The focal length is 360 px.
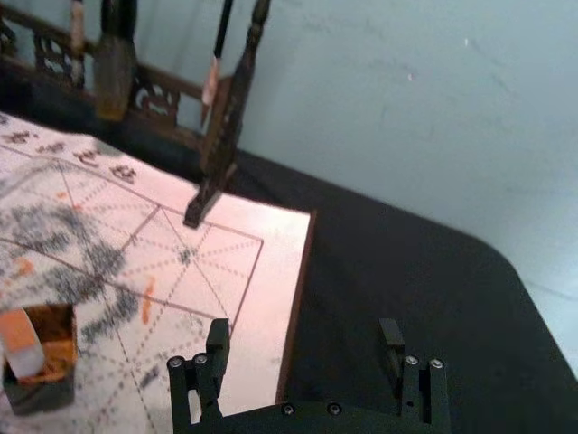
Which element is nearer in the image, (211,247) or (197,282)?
(197,282)

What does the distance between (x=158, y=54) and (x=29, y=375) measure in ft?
1.234

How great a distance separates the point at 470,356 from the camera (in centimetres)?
30.3

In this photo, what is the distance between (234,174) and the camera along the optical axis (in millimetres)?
404

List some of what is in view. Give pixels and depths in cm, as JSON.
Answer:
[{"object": "block", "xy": [23, 344], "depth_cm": 13.3}]

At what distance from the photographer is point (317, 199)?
419 millimetres

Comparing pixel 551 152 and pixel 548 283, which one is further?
pixel 548 283

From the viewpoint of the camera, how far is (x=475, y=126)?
1.339 feet

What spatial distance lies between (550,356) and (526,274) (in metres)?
0.198

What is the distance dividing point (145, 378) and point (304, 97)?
333mm

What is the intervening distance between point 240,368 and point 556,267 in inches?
19.07

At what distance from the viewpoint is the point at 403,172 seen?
448mm

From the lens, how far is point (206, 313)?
254mm

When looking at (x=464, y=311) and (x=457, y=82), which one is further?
(x=457, y=82)

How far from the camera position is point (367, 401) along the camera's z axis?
24.1 centimetres

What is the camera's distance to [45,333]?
0.189m

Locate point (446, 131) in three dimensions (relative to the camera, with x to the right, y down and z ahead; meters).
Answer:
(0.188, -0.100, 0.415)

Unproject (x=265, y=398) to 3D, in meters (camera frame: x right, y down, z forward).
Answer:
(-0.013, 0.113, 0.220)
